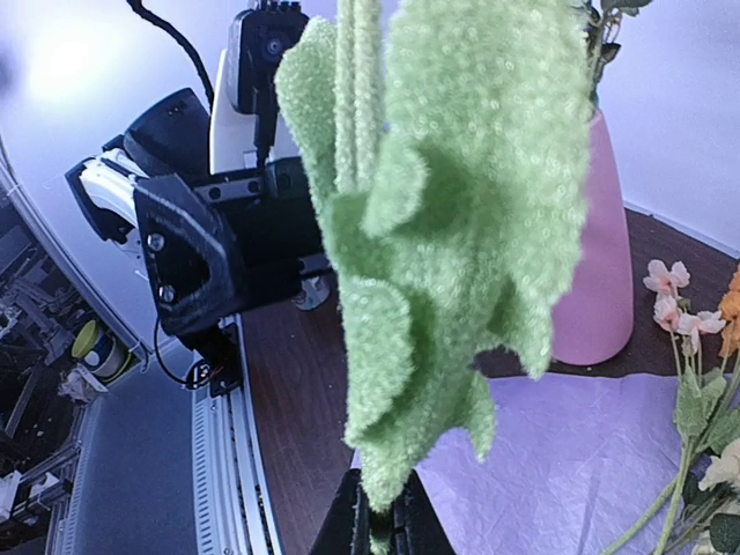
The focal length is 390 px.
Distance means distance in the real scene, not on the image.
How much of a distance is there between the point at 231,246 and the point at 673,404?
42.9 cm

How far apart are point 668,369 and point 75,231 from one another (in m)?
1.064

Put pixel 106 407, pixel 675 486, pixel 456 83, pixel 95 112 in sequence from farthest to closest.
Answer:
1. pixel 106 407
2. pixel 95 112
3. pixel 675 486
4. pixel 456 83

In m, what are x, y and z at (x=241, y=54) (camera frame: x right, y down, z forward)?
(-0.058, -0.095, 0.144)

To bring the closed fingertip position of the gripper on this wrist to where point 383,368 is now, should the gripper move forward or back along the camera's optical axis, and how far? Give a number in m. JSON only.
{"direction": "back", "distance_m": 0.030}

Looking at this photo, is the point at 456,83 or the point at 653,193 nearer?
the point at 456,83

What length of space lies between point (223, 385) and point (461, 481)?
454 millimetres

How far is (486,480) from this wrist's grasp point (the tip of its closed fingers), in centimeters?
31.2

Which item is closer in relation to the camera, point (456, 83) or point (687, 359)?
point (456, 83)

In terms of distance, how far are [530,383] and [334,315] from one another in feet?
1.219

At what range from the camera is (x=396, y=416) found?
2.72 inches

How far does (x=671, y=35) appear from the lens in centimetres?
34.2

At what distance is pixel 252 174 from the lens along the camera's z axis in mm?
175

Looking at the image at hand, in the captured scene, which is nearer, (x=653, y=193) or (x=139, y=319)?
(x=653, y=193)

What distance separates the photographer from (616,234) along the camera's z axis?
1.012ft

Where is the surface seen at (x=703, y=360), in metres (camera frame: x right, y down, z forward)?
(0.368, 0.096, 0.327)

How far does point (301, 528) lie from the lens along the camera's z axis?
38.4cm

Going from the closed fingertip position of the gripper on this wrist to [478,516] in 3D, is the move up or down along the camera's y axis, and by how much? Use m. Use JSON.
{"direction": "down", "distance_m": 0.176}

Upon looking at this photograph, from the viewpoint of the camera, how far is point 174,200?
13.0 centimetres

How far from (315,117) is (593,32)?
252 mm

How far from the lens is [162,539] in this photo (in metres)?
0.419

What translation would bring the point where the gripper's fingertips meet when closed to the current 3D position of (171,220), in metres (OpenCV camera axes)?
(-0.079, -0.075, 0.041)

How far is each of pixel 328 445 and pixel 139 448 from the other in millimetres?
421

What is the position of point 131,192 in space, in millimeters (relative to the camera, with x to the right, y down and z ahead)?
(-239, -81, 327)

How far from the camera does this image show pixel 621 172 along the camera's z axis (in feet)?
1.906

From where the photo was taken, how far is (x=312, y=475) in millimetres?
439

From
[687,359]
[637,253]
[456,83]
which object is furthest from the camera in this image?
[637,253]
